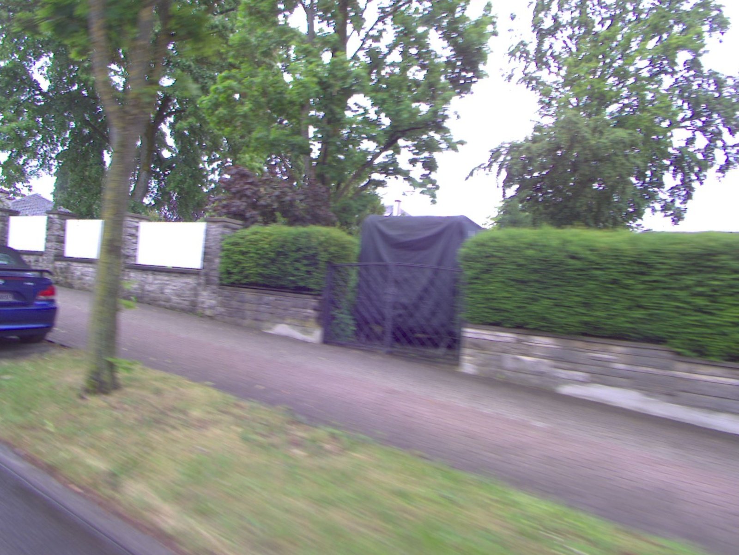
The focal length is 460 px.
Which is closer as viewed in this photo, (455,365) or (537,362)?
(537,362)

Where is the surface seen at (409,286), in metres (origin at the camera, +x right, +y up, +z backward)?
(0.77, -0.18, -8.67)

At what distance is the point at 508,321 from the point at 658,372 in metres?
1.98

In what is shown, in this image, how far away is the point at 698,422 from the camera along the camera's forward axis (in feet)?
17.8

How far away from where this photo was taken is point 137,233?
1203 cm

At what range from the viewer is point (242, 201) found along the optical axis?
38.9 feet

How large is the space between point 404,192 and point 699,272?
1113cm

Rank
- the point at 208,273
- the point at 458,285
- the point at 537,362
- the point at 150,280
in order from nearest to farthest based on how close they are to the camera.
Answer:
the point at 537,362, the point at 458,285, the point at 208,273, the point at 150,280

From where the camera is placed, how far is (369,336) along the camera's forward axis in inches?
391

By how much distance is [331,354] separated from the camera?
7659 millimetres

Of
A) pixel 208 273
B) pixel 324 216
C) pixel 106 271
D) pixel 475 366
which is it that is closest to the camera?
pixel 106 271

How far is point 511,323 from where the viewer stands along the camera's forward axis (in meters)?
6.69

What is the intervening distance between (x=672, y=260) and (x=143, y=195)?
23.8 meters

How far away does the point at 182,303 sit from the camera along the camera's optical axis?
35.0 ft

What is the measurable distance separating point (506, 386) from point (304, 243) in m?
4.59

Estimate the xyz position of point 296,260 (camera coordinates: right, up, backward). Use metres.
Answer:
(-1.43, 0.32, -8.96)

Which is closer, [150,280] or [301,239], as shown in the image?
[301,239]

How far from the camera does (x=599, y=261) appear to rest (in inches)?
237

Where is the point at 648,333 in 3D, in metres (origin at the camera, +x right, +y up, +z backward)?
(3.57, -0.69, -5.74)

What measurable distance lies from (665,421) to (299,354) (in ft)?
16.9

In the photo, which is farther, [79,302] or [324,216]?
[324,216]

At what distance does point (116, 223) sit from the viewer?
4427 millimetres

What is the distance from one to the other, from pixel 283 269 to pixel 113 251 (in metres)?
4.70
